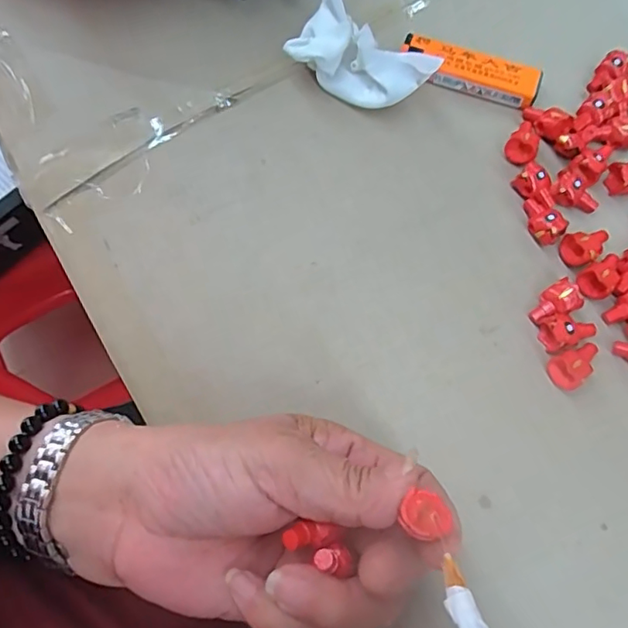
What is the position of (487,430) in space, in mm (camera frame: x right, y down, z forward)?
(83, 56, 255)

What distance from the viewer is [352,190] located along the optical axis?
0.30 metres

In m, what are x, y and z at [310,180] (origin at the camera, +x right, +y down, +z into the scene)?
(-0.002, -0.075, 0.300)

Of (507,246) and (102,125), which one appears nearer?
(507,246)

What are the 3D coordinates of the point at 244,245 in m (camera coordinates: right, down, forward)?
(-0.037, -0.037, 0.289)

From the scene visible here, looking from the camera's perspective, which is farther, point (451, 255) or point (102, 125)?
point (102, 125)

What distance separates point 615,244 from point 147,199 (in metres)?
0.25

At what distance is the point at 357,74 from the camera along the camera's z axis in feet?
1.00

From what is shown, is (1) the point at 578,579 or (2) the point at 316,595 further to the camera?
(1) the point at 578,579

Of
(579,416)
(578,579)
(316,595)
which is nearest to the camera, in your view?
(316,595)

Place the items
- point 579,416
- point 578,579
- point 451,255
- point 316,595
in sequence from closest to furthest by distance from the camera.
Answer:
point 316,595, point 578,579, point 579,416, point 451,255

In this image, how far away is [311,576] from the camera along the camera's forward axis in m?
0.18

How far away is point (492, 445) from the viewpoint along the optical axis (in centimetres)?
25.2

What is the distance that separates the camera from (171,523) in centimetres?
18.9

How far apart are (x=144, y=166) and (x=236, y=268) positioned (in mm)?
83

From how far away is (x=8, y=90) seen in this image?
0.34 m

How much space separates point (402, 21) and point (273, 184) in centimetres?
13.8

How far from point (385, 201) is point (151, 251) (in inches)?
5.12

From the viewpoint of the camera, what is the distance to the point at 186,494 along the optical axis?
187mm

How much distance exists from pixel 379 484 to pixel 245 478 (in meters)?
0.05

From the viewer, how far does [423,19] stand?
0.33 meters

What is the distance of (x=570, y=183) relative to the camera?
0.907 feet

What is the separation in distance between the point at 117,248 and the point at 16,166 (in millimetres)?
88
